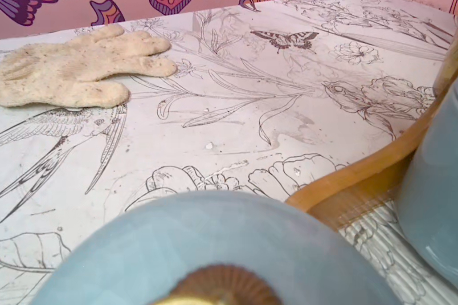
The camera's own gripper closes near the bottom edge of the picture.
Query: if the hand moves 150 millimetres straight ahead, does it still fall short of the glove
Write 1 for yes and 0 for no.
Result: 1
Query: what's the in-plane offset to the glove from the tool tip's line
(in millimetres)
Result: 153 millimetres left / 2 millimetres up
